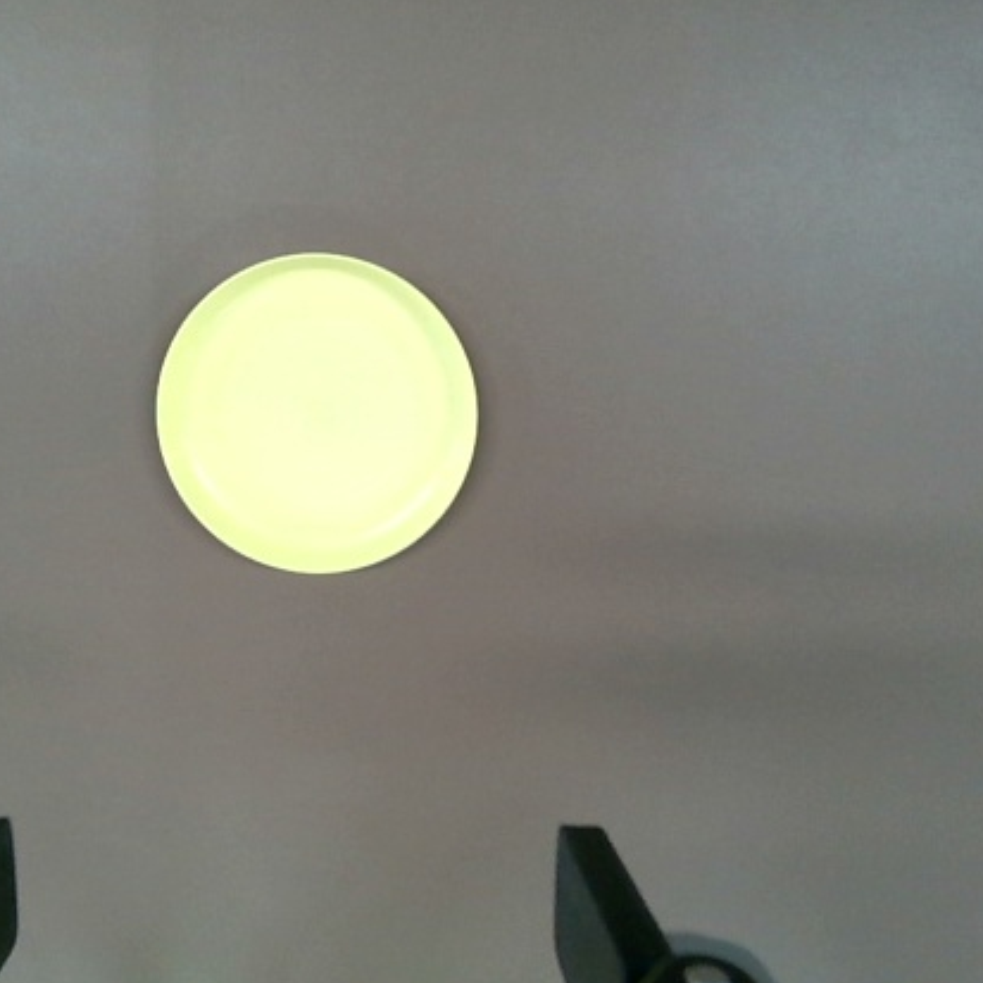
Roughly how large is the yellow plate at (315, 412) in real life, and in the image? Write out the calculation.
Actual size ≈ 18.6 cm
Opposite edges: (158, 414), (477, 414)
Apparent size = 477 − 158 = 319 px
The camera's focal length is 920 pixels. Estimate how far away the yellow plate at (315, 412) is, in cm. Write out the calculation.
Distance = focal length × actual size ÷ apparent size = 920 × 18.6 ÷ 319 = 53.6 cm
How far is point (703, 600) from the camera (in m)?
0.570
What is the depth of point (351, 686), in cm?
58.9
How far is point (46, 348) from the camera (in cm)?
54.5
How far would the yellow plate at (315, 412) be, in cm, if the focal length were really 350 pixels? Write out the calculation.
Distance = focal length × actual size ÷ apparent size = 350 × 18.6 ÷ 319 = 20.4 cm
